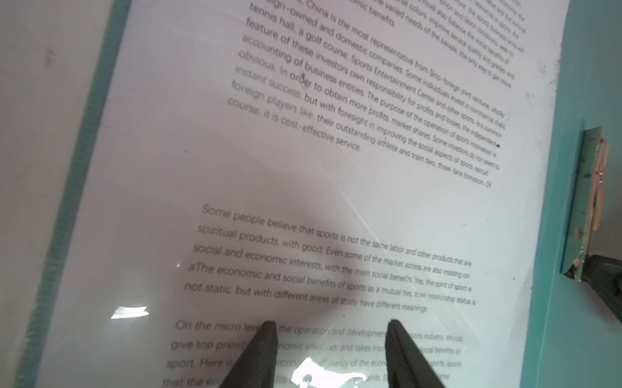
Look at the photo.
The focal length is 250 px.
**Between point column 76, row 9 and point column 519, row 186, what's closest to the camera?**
point column 76, row 9

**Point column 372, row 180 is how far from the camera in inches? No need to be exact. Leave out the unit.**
4

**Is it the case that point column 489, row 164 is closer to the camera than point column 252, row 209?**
Nope.

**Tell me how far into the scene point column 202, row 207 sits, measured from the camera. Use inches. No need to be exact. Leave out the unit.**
4

